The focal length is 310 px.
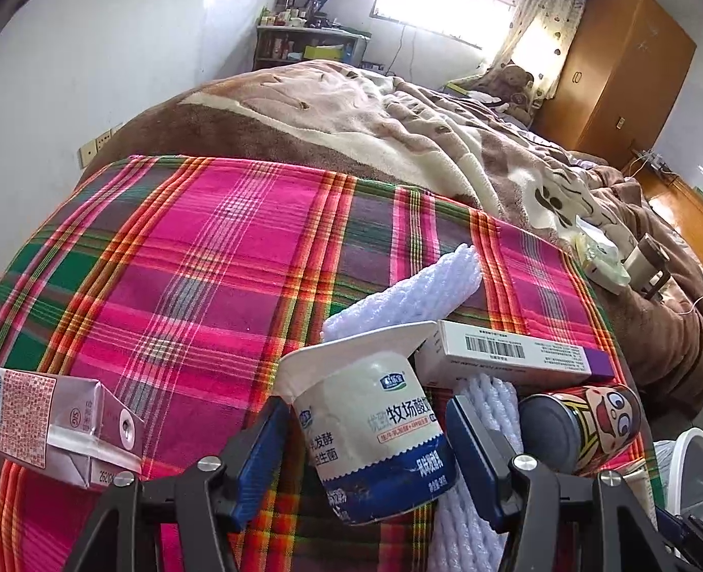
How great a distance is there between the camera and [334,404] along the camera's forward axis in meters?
0.095

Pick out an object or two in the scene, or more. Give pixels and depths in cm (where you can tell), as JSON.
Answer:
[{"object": "yogurt cup", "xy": [373, 436], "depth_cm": 8.8}, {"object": "pink carton", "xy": [53, 426]}, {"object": "brown bed", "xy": [373, 131], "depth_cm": 57.5}, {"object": "plaid counter", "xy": [210, 248], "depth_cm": 19.0}]

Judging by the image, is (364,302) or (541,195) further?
(541,195)

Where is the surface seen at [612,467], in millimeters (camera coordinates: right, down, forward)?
(180, 119, 130)

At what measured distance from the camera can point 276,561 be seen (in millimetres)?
85

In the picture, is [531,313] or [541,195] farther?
[541,195]

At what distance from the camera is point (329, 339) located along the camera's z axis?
0.475 feet

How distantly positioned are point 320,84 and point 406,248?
0.724 meters

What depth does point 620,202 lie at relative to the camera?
837 millimetres

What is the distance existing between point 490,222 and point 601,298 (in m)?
0.333

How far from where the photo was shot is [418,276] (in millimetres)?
166

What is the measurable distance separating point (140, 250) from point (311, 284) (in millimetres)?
123

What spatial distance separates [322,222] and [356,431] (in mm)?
169

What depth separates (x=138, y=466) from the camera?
0.089 m

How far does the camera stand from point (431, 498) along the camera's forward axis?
0.081m

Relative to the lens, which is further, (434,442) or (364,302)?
(364,302)

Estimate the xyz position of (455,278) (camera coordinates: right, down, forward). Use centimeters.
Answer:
(5.9, -0.5, 17.4)

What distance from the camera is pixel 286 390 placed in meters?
0.112
